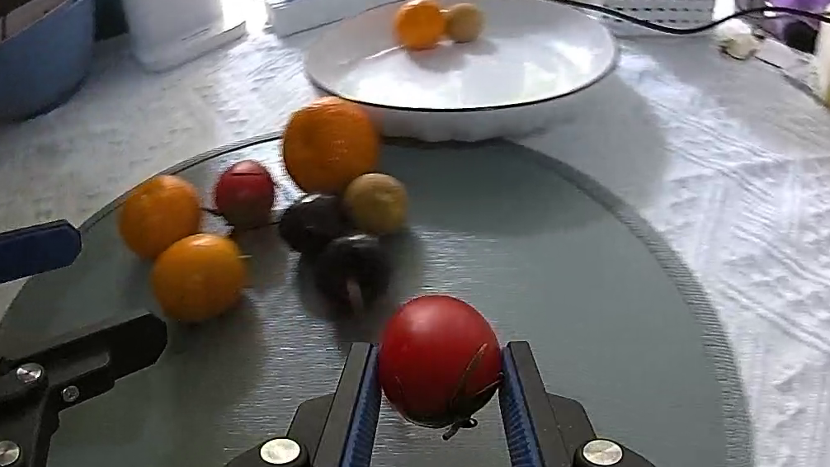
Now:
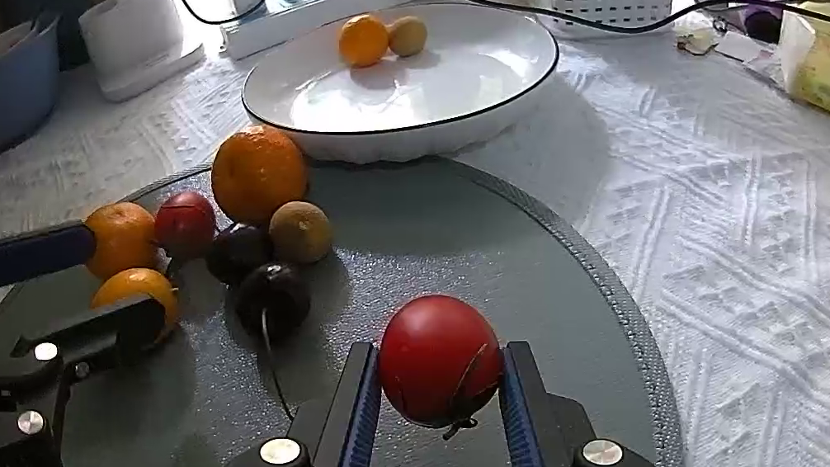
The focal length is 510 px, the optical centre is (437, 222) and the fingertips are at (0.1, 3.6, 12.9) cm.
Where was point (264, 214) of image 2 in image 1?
[339, 185]
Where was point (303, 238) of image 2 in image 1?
[383, 209]
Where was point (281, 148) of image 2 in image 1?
[357, 121]
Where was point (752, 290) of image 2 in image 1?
[799, 279]
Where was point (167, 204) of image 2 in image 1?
[227, 172]
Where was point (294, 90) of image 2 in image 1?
[354, 67]
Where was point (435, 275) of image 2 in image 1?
[505, 254]
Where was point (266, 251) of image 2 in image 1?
[341, 221]
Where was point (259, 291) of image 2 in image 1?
[340, 259]
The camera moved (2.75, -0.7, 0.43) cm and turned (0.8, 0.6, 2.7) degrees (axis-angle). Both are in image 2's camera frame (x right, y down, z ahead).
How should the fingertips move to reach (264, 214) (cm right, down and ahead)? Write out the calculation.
Match in image 1: (339, 185)
Lens distortion: too large to triangulate
Depth ≈ 20.2 cm
Right of the camera ≈ -7.1 cm
Down from the camera ≈ -0.3 cm
Offset = (right, down, depth) - fingertips = (-7.1, -0.3, 20.2) - (0.1, 3.6, 12.9) = (-7.2, -3.9, 7.3) cm
Would the fingertips close on that exact spot? no
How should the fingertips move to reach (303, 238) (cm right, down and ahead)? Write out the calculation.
Match in image 1: (383, 209)
Lens distortion: small
Corrected for the turn = (383, 209) rotated by (-0.8, -0.6, -2.7) degrees = (377, 219)
Disparity in x = 377 - 303 = 74 px
Pixels from centre = 377 - 437 = -60 px
Depth = (focal length × move right - pixels from centre × move ahead) / disparity = (510 × 2.75 - (-60) × 0.43) / 74 = (1402.5 - (-25.8)) / 74 = 1428.3 / 74 = 19.3 cm
Right of the camera = (x - centre x) × depth / focal length = (303 - 437) × 19.3 / 510 = -5.1 cm
Down from the camera = (y - centre y) × depth / focal length = (238 - 222) × 19.3 / 510 = 0.6 cm
Offset = (right, down, depth) - fingertips = (-5.1, 0.6, 19.3) - (0.1, 3.6, 12.9) = (-5.2, -3.0, 6.4) cm
Would the fingertips close on that exact spot? no
